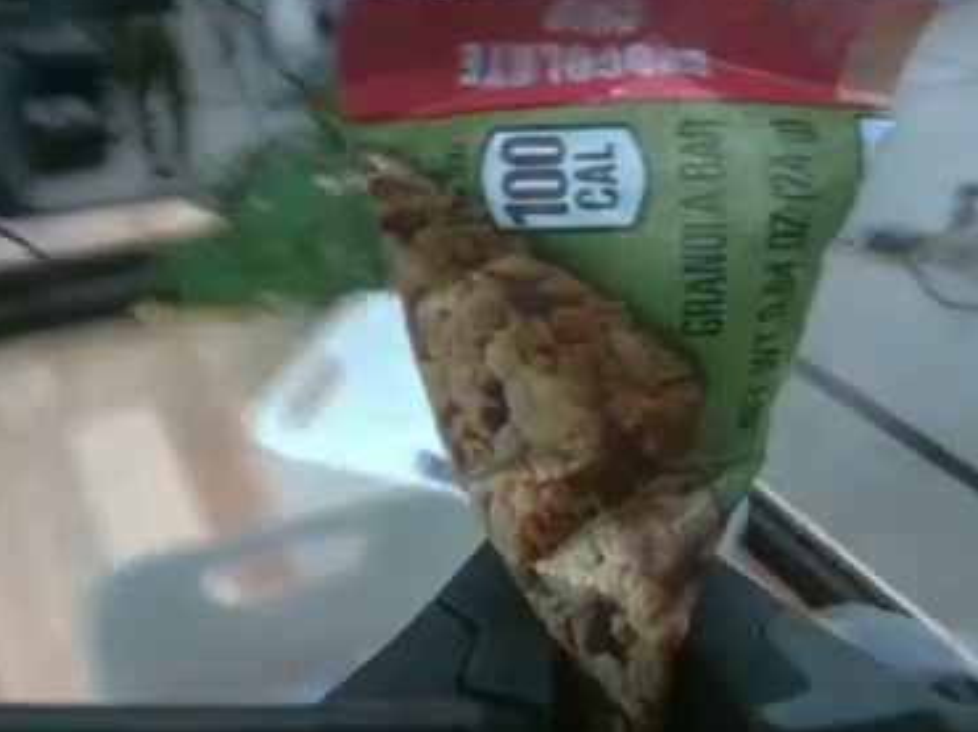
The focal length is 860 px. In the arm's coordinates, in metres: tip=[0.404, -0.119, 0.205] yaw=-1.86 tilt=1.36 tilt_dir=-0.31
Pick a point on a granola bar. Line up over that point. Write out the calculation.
Granola bar: at (606, 402)
Spot straight below the gripper: (581, 525)
Offset right in the picture ~ -0.004 m
Offset up in the picture ~ -0.019 m, ignoring height (the point only appears above the landing spot because of the viewpoint)
Picture right, in the arm's axes = (cos(yaw), sin(yaw)) = (cos(-1.86), sin(-1.86)) = (-0.285, -0.958)
Picture up, in the arm's axes = (-sin(yaw), cos(yaw)) = (0.958, -0.285)
Move = offset right * picture right + offset up * picture up = -0.004 * (-0.285, -0.958) + (-0.019) * (0.958, -0.285) = (-0.017, 0.009) m
New position = tip + move = (0.404, -0.119) + (-0.017, 0.009) = (0.387, -0.110) m
Distance to move = sqrt((-0.017)**2 + 0.009**2) = 0.019 m
Already lined up (within 0.02 m)? 0.019 < 0.02, so yes
